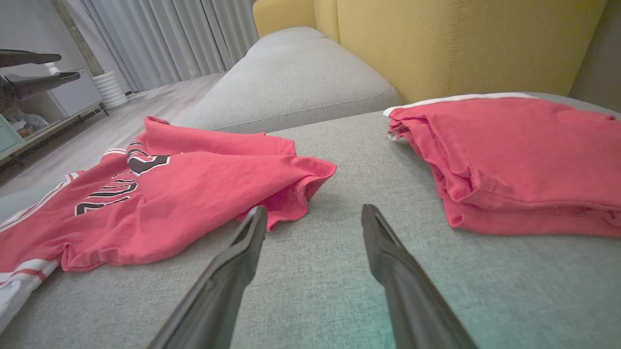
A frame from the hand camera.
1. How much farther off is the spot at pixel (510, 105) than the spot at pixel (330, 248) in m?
0.049
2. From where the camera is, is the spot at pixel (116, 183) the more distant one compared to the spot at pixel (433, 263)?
Yes.
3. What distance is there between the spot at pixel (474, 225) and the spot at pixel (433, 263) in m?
0.036
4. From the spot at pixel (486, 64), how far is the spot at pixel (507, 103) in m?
0.290
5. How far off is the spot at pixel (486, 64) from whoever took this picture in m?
0.416
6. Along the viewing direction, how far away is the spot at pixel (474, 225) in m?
0.144
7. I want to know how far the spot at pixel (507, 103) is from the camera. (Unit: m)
0.209
